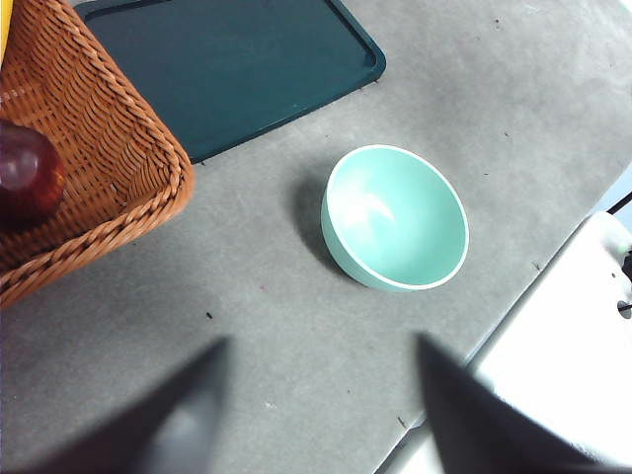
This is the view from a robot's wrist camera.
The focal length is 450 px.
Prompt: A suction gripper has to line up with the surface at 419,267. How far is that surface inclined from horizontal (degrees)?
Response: 58 degrees

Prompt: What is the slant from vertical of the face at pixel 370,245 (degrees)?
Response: 86 degrees

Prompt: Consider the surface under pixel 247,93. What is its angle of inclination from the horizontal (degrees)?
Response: 0 degrees

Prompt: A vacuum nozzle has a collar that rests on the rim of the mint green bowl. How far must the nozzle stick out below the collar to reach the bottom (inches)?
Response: 2.1 inches

